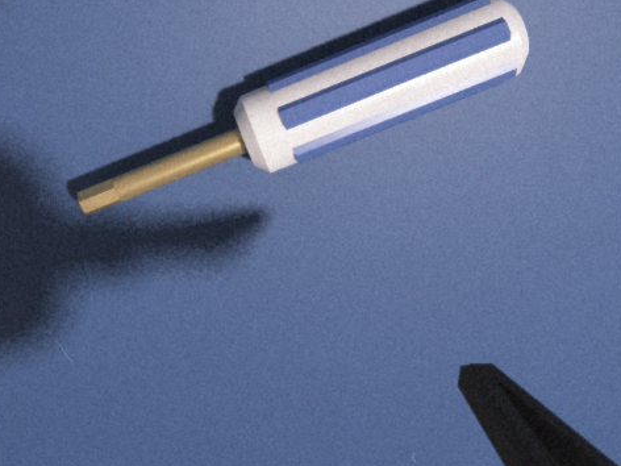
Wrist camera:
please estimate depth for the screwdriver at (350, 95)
roughly 5.8 inches
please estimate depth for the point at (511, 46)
roughly 5.8 inches
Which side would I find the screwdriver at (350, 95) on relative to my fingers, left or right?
right
